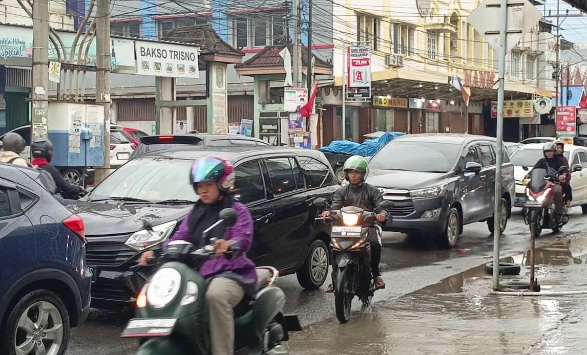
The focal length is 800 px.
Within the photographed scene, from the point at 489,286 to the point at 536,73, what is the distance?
52.2m

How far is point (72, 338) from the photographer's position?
23.6ft

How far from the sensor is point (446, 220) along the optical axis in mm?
13094

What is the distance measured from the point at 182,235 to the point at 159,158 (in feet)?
13.4

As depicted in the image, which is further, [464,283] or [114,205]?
[464,283]

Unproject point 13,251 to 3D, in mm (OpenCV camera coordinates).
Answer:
(-1976, 525, 5662)

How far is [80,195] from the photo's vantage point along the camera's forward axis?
9.89 m

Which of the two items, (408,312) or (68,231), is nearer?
(68,231)

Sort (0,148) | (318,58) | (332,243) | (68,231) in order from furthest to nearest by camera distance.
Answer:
(318,58) > (0,148) > (332,243) > (68,231)

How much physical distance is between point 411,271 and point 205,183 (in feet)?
21.8

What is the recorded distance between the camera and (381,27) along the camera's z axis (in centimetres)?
4083

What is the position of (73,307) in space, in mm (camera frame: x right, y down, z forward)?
(-1712, 1011, 6254)

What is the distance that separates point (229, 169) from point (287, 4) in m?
27.1

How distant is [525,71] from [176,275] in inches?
2200

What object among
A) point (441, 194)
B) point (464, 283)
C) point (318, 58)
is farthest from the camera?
point (318, 58)

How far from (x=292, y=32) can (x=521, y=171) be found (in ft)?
66.1

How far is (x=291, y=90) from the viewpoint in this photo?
80.4ft

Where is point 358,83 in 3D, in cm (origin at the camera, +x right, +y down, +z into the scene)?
(266, -386, 3301)

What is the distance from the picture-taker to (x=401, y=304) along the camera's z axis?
28.5ft

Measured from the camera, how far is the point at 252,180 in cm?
863

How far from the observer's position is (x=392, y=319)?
793cm

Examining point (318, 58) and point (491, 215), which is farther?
point (318, 58)

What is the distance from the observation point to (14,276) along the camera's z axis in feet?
18.5
